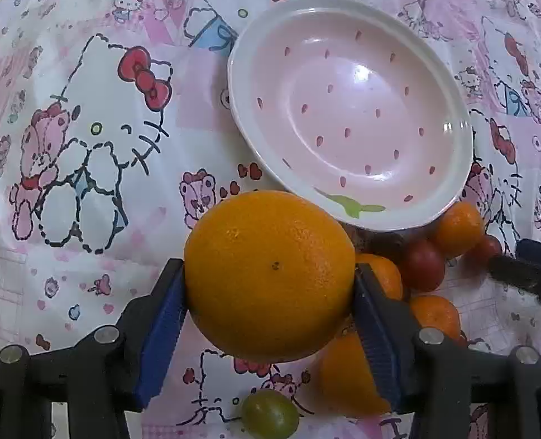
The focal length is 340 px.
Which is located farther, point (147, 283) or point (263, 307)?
point (147, 283)

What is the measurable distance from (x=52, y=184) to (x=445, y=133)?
0.285 meters

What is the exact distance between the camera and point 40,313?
0.488ft

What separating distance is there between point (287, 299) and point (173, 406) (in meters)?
0.113

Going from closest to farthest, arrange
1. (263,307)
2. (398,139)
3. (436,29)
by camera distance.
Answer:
(263,307)
(398,139)
(436,29)

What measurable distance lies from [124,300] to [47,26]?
0.210m

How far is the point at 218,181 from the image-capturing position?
0.205 m

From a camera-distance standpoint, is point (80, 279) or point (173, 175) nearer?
point (80, 279)

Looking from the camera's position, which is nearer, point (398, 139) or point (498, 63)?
point (398, 139)

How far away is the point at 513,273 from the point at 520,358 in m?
0.146

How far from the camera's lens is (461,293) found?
9.08 inches

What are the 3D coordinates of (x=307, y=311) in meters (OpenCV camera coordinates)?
(0.011, 0.028, 0.101)

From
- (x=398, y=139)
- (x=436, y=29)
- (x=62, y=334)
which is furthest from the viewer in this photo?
(x=436, y=29)

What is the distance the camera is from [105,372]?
0.212 feet

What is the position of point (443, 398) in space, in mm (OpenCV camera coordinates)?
(35, 38, 58)

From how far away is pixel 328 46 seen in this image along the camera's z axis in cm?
25.7

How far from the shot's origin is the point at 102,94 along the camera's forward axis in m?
0.181

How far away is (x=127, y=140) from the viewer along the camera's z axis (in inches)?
7.11

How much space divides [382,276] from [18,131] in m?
0.244

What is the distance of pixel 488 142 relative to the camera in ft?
0.868

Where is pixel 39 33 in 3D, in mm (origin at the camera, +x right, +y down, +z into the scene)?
(-178, -137, 190)

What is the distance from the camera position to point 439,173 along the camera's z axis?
23.8 cm

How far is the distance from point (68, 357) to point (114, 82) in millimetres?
170
